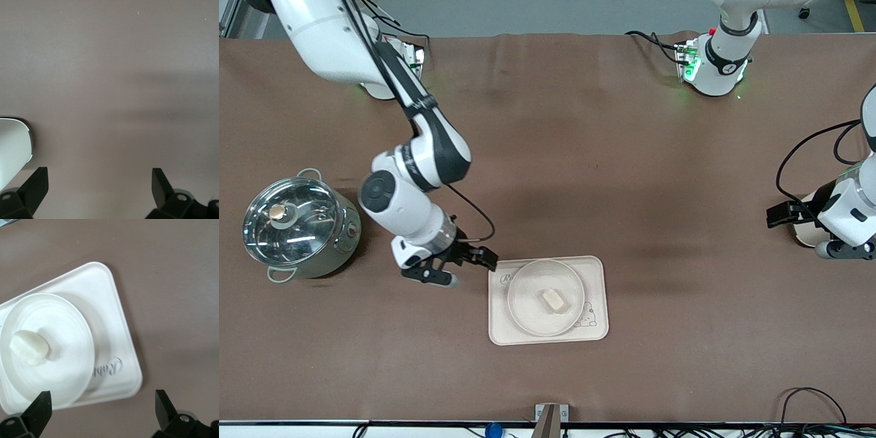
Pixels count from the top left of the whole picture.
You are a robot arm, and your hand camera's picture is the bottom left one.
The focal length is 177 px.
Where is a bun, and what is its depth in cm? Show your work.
Position in the image: (29, 347)
Endpoints: (13, 336), (46, 356)
Size in the image = sqrt((46 - 13)^2 + (356 - 336)^2) = 39 px
True size ≈ 6.2 cm
Depth = focal length * true size / size in the image = 177 * 6.2 / 39 = 28.1 cm
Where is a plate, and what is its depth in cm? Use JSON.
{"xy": [59, 370], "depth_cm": 31.6}
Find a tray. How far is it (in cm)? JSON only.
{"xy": [111, 305], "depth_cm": 27.9}
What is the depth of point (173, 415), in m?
0.111
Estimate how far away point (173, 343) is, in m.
0.256
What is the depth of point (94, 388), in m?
0.296
